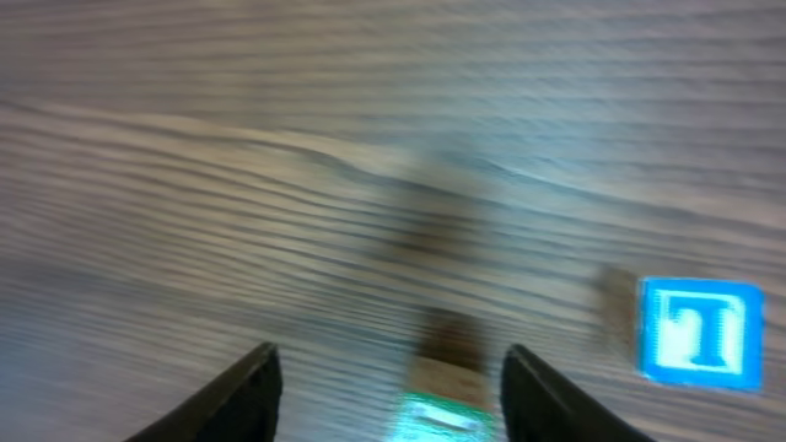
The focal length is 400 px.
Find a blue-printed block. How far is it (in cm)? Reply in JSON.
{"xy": [703, 313], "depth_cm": 11.1}
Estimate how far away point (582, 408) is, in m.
0.063
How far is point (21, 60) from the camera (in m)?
0.182
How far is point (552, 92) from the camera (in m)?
0.148
